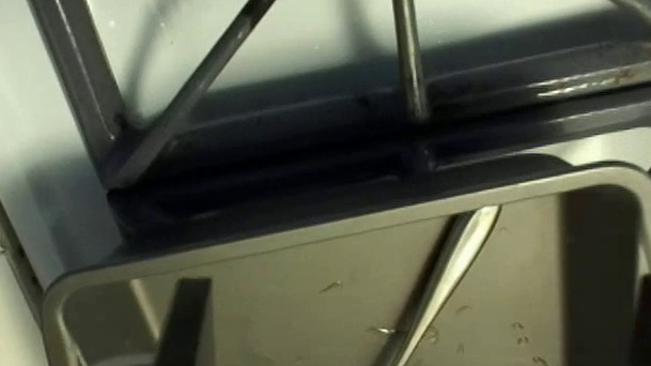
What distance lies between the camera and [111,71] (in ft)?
1.02

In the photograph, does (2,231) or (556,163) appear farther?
(2,231)

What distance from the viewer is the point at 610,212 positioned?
11.16 inches

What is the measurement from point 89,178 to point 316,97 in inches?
4.06

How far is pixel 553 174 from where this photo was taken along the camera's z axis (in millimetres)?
260

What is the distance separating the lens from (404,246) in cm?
32.4

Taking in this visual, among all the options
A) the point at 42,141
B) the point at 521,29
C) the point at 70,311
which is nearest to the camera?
the point at 70,311

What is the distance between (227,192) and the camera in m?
0.32

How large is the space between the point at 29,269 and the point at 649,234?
253mm

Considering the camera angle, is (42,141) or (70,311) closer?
(70,311)

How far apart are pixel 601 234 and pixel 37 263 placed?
9.21 inches

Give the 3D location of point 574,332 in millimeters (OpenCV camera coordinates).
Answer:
(109, 66, 349)

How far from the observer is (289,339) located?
0.34 m

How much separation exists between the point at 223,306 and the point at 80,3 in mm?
135

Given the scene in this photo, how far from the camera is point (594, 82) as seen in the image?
0.32 m

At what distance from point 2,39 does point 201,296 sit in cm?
19.1

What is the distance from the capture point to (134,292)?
31.5 cm

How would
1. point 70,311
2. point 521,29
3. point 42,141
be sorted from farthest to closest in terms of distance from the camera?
point 521,29, point 42,141, point 70,311

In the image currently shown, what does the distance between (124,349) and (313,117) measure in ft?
0.40

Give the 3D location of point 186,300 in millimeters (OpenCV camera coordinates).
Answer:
(-26, 22, 142)

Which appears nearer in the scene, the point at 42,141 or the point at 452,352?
the point at 42,141

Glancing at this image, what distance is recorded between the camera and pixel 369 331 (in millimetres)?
347

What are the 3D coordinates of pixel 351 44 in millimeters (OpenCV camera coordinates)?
(10, -59, 336)
